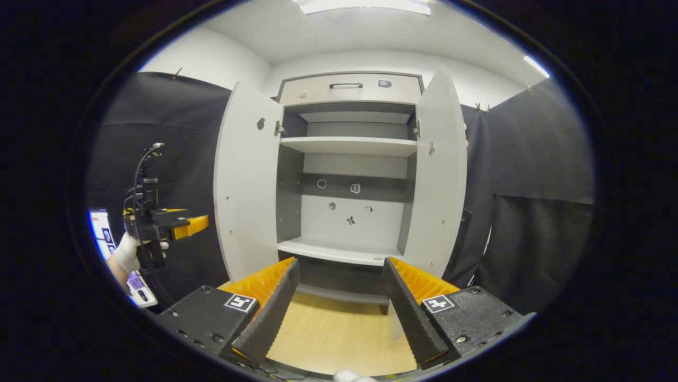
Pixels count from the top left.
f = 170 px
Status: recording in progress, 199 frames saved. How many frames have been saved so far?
So far, 199 frames have been saved.
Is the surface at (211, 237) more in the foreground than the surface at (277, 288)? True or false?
false
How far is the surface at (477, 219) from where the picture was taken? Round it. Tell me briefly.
0.88 m from the camera.
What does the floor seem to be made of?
The floor seems to be made of light wood or a wood-look laminate.
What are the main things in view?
An open cabinet, two grippers, a gloved hand, dark curtains, ceiling lights
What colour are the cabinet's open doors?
White or light grey
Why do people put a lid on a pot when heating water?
A lid keeps the heat in, so the water boils sooner.
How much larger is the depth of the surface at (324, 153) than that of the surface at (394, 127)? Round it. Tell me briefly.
0.12 m.
